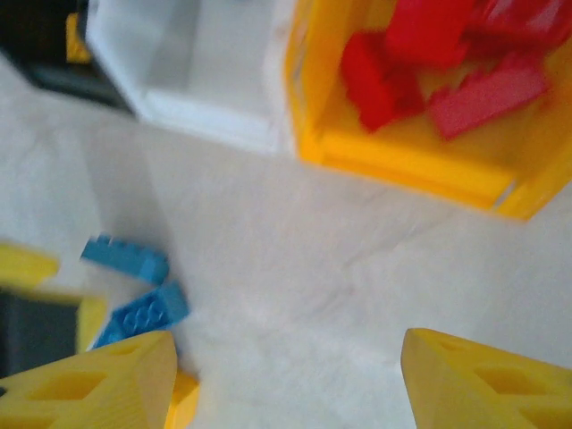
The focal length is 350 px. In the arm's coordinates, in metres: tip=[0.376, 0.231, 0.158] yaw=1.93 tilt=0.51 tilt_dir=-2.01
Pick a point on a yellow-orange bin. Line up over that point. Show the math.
Yellow-orange bin: pixel (402, 164)
Going straight down, the gripper lands at: (367, 248)
Error right in the picture ≈ 0.022 m
Error up in the picture ≈ 0.051 m
Picture right, in the arm's axes = (cos(yaw), sin(yaw)) = (cos(1.93), sin(1.93)) = (-0.352, 0.936)
Picture up, in the arm's axes = (-sin(yaw), cos(yaw)) = (-0.936, -0.352)
Move = error right * picture right + error up * picture up = 0.022 * (-0.352, 0.936) + 0.051 * (-0.936, -0.352) = (-0.055, 0.003) m
Goal = tip + move = (0.376, 0.231) + (-0.055, 0.003) = (0.321, 0.234) m
Length of the move = sqrt((-0.055)^2 + 0.003^2) = 0.055 m
Lined up already (within 0.02 m)? 0.055 >= 0.02, so no
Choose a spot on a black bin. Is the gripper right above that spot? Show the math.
Black bin: pixel (45, 72)
Going straight down, the gripper lands at: (367, 248)
Error right in the picture ≈ -0.234 m
Error up in the picture ≈ 0.127 m
Picture right, in the arm's axes = (cos(yaw), sin(yaw)) = (cos(1.93), sin(1.93)) = (-0.352, 0.936)
Picture up, in the arm's axes = (-sin(yaw), cos(yaw)) = (-0.936, -0.352)
Move = error right * picture right + error up * picture up = -0.234 * (-0.352, 0.936) + 0.127 * (-0.936, -0.352) = (-0.037, -0.264) m
Goal = tip + move = (0.376, 0.231) + (-0.037, -0.264) = (0.339, -0.033) m
Length of the move = sqrt((-0.037)^2 + (-0.264)^2) = 0.267 m
Lined up (within 0.02 m)? 0.267 >= 0.02, so no
